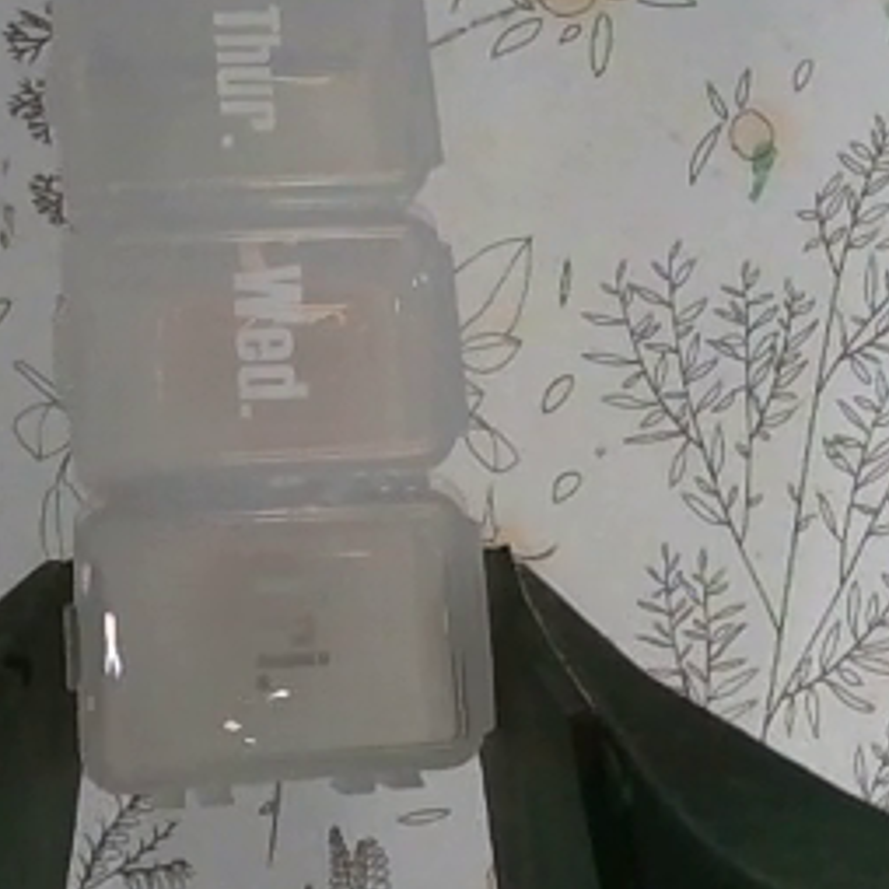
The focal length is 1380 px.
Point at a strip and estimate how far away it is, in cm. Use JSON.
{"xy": [246, 127], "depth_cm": 14.5}
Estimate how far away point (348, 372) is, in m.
0.138
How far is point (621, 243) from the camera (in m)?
0.233
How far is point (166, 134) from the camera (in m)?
0.144
